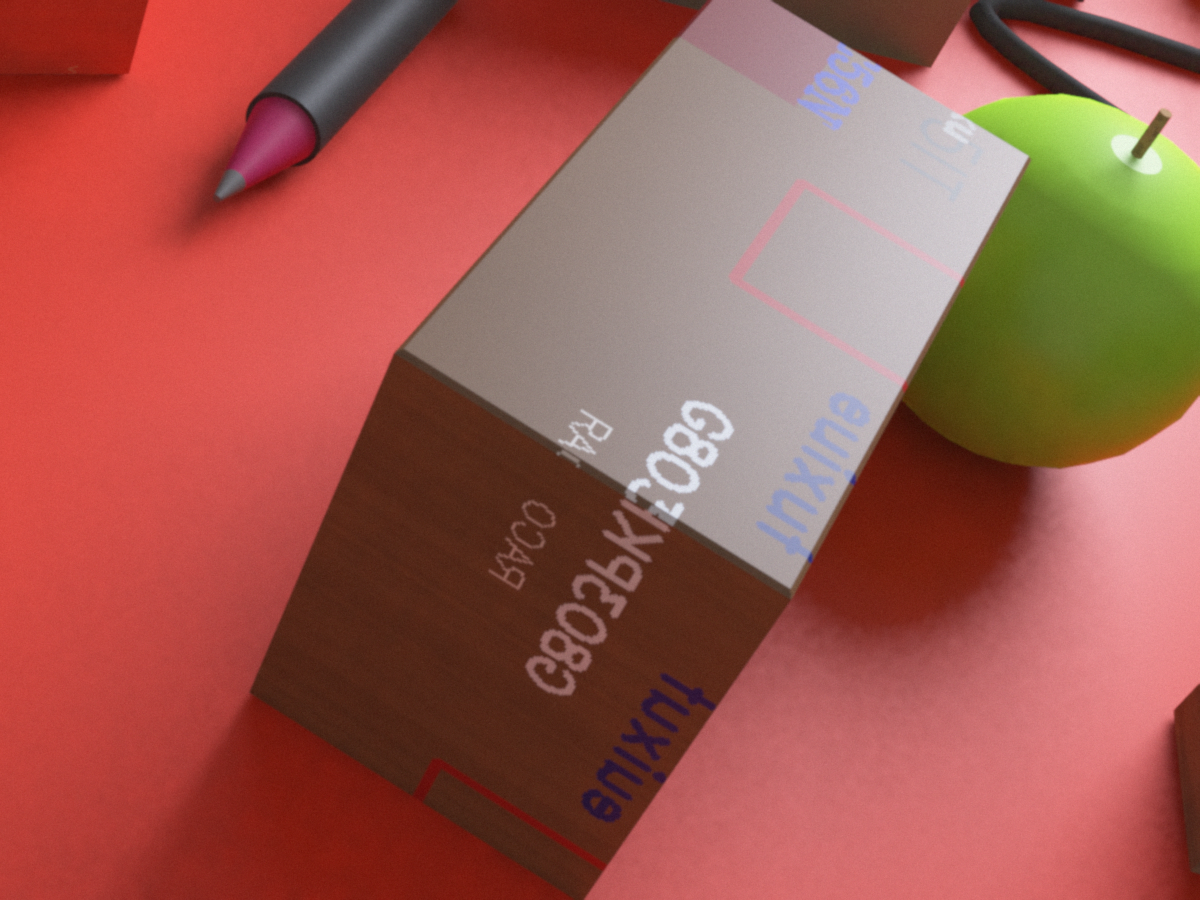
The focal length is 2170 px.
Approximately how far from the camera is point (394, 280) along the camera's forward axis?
40.1 cm

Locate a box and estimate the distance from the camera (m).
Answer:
(632, 435), 0.281 m

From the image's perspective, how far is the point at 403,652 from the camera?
30.8 centimetres

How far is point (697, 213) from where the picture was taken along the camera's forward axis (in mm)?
317

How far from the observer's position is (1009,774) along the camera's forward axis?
375 mm

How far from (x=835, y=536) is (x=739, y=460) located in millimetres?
117

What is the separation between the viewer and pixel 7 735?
12.16 inches

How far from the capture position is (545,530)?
28.3 centimetres

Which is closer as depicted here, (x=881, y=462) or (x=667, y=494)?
(x=667, y=494)

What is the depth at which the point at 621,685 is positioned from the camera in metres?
0.294

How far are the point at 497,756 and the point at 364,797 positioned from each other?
0.080 ft

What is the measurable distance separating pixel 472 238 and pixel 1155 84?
0.221 metres

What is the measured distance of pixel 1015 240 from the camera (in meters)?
0.384

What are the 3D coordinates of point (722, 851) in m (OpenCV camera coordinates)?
(0.019, 0.063, 0.341)

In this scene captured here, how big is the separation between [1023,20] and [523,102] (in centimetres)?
16.0

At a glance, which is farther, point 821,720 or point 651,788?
point 821,720

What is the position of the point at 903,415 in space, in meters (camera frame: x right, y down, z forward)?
(0.060, -0.007, 0.429)
